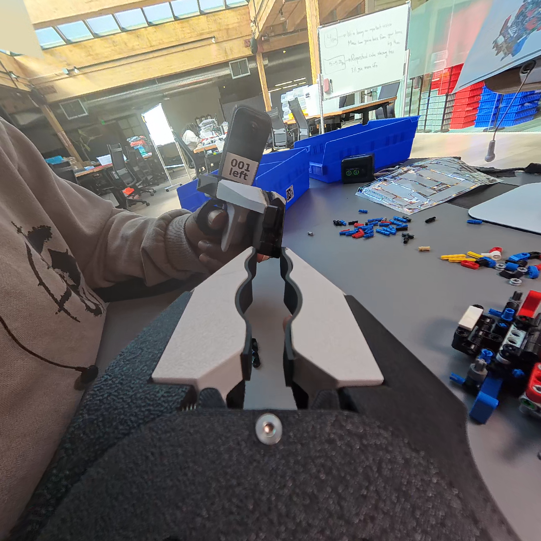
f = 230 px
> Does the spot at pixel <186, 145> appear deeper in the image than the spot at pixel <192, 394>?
yes
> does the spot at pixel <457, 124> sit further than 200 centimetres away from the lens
yes
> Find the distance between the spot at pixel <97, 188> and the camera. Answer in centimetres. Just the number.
420
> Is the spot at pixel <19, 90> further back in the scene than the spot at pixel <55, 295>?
yes
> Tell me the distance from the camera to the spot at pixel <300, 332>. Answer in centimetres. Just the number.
8
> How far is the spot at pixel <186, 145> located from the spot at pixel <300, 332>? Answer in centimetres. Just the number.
361
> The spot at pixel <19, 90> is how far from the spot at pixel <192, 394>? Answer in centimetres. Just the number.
793
